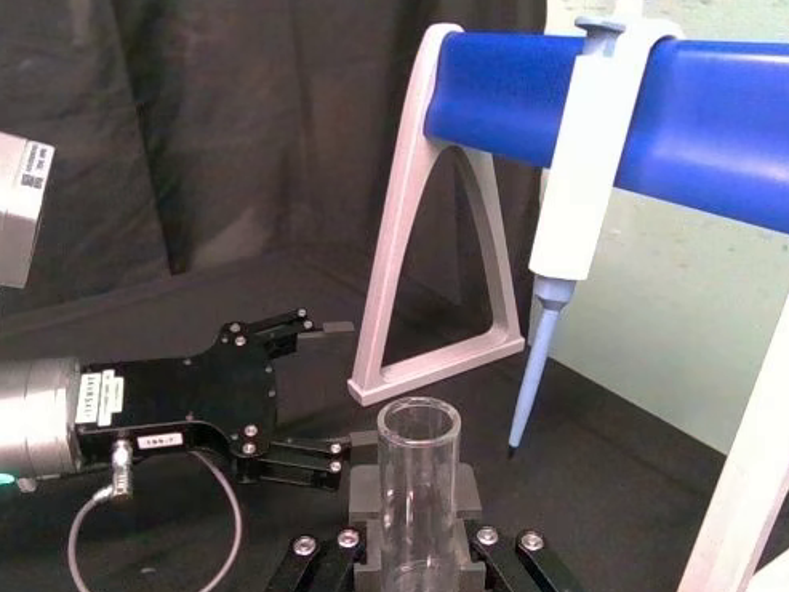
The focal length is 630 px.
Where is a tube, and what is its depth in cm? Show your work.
Pixel: (420, 426)
Opposite edges: (381, 505), (455, 505)
Size in pixels = 455 - 381 = 74 px
Physical size ≈ 1.6 cm
Distance from the camera = focal length × physical size / size in pixels = 630 × 1.6 / 74 = 13.6 cm
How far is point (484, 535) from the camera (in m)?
0.14
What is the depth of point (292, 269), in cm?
75.0
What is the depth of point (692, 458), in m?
0.44
